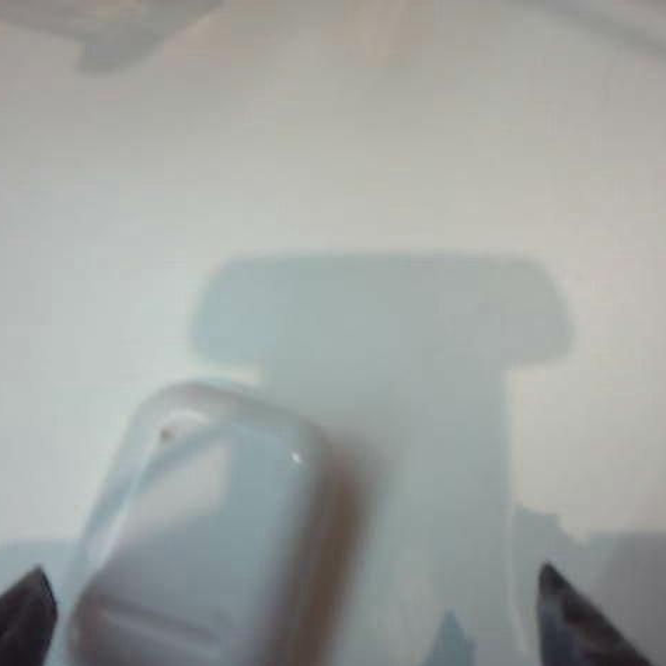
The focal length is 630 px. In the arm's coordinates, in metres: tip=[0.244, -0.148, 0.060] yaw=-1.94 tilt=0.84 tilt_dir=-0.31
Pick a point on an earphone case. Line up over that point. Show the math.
Earphone case: pixel (196, 539)
Spot straight below the gripper: (314, 586)
Error right in the image ≈ -0.019 m
Error up in the image ≈ 0.009 m
Image right, in the arm's axes = (cos(yaw), sin(yaw)) = (cos(-1.94), sin(-1.94)) = (-0.361, -0.933)
Image up, in the arm's axes = (-sin(yaw), cos(yaw)) = (0.933, -0.361)
Move = error right · image right + error up · image up = -0.019 · (-0.361, -0.933) + 0.009 · (0.933, -0.361) = (0.015, 0.014) m
New position = tip + move = (0.244, -0.148) + (0.015, 0.014) = (0.259, -0.134) m
Length of the move = √(0.015² + 0.014²) = 0.021 m
Lined up already (within 0.02 m)? 0.021 ≥ 0.02, so no
